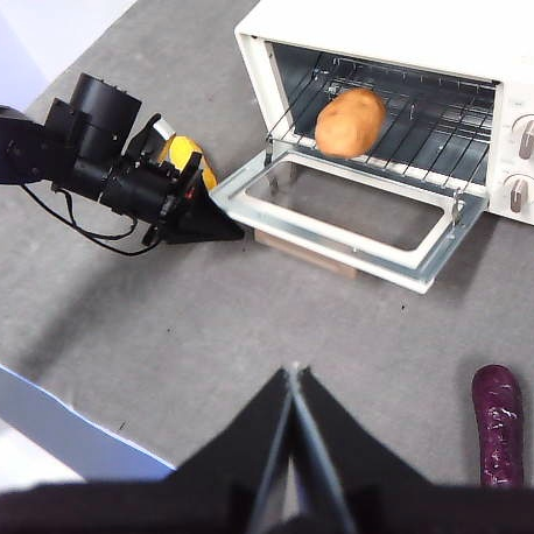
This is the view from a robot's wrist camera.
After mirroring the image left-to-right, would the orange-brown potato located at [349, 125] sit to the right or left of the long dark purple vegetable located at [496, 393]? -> right
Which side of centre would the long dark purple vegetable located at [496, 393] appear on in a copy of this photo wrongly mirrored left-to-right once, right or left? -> left
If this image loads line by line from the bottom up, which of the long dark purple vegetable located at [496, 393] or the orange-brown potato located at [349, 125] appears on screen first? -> the long dark purple vegetable
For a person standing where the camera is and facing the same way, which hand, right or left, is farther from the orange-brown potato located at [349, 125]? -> left
